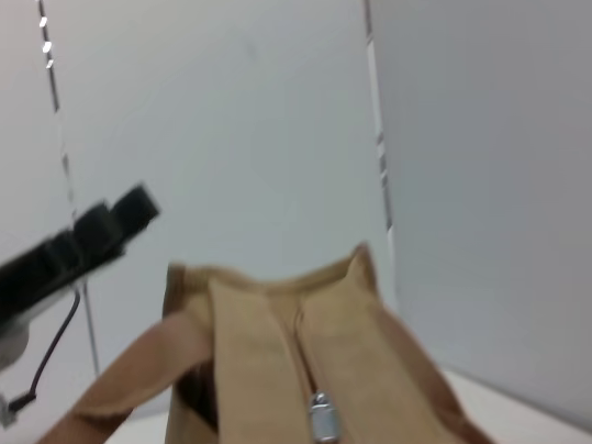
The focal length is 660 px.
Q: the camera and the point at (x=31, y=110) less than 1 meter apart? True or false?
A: True.
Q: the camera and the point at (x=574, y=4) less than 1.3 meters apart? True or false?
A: True.
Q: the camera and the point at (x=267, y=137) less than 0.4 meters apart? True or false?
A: False.
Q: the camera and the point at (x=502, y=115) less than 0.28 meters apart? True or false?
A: False.
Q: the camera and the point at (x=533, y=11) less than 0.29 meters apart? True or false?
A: False.
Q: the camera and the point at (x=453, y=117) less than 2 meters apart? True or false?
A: True.
